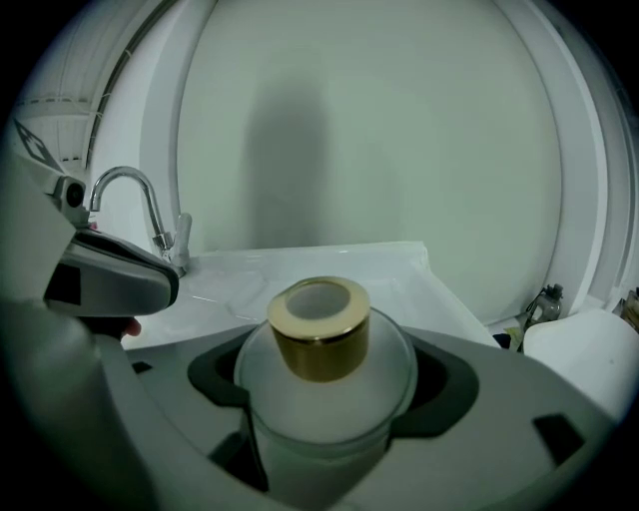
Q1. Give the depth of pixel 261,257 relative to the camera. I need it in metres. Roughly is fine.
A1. 0.26 metres

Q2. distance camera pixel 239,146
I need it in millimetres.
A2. 332 millimetres

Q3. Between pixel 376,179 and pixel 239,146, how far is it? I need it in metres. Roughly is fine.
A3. 0.37 metres

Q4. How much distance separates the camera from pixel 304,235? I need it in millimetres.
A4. 381 millimetres

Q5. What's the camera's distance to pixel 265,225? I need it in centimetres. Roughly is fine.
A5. 39 centimetres

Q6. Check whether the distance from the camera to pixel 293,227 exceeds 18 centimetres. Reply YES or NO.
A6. YES

